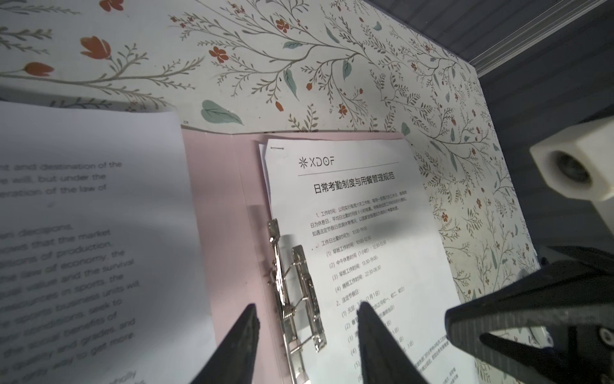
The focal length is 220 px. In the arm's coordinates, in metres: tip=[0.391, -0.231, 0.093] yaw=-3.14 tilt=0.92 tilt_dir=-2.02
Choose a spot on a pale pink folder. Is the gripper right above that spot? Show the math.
Pale pink folder: at (229, 188)
Spot straight below the gripper: (253, 300)
Error right in the picture ~ -0.025 m
Error up in the picture ~ 0.073 m
Picture right, in the arm's axes = (cos(yaw), sin(yaw)) = (cos(-3.14), sin(-3.14)) = (-1.000, -0.002)
Picture up, in the arm's axes = (-sin(yaw), cos(yaw)) = (0.002, -1.000)
Move = error right * picture right + error up * picture up = -0.025 * (-1.000, -0.002) + 0.073 * (0.002, -1.000) = (0.025, -0.073) m
Target = tip + move = (0.391, -0.231) + (0.025, -0.073) = (0.416, -0.304) m
Length of the move = sqrt(0.025**2 + (-0.073)**2) = 0.077 m
Lined up (within 0.02 m)? 0.077 >= 0.02, so no
